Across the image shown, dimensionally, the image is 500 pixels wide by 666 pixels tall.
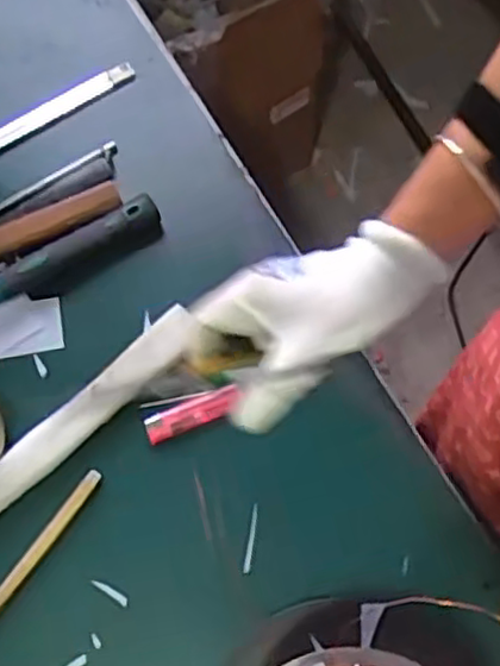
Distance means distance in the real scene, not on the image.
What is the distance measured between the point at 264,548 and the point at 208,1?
132.1cm

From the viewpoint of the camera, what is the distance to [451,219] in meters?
0.420

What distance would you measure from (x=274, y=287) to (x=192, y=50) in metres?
0.807

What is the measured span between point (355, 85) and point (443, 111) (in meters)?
0.250

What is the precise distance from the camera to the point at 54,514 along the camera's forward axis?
57.9 cm

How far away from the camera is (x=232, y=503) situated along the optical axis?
0.586m

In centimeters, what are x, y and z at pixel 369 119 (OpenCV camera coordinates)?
(24.8, -44.3, 170.8)

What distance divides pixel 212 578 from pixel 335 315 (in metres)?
0.246

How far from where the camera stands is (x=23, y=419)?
0.608 metres

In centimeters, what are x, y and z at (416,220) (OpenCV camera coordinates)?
(8.6, -5.8, 42.0)

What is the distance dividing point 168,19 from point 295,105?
1.192 ft

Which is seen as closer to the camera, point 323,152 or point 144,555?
point 144,555

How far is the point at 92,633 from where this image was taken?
55.0 cm

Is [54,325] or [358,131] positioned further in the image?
[358,131]

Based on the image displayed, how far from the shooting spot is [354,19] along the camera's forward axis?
1.805 m

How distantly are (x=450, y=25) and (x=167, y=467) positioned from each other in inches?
54.93

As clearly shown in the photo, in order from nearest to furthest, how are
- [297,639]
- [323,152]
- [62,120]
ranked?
1. [297,639]
2. [62,120]
3. [323,152]

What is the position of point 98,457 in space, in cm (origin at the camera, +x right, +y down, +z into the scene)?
(-11.2, 9.2, 58.7)

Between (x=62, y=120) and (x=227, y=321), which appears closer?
(x=227, y=321)

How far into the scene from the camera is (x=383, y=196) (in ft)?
5.271

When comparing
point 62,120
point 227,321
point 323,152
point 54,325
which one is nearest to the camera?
point 227,321

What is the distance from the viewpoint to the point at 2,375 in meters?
0.620

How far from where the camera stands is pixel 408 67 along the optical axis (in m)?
1.715
